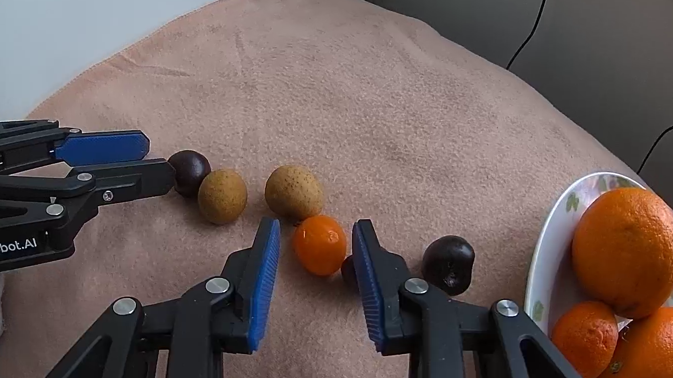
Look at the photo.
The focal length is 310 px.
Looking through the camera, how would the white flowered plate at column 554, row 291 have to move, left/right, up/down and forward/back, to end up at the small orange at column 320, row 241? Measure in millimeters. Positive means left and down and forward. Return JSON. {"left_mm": 114, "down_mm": -29, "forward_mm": 27}
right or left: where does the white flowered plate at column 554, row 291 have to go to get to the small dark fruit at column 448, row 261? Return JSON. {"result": "left"}
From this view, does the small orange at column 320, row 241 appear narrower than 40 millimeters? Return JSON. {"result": true}
